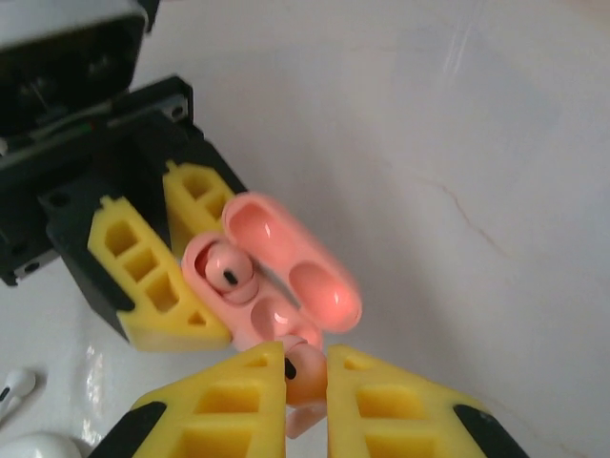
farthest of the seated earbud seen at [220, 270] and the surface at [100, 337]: the surface at [100, 337]
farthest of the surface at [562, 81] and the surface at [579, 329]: the surface at [562, 81]
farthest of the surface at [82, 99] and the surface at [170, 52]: the surface at [170, 52]
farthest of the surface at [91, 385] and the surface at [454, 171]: the surface at [454, 171]
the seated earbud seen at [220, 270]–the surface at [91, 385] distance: 15.3 cm
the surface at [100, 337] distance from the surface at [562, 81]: 47.6 cm
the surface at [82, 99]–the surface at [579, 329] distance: 28.3 cm
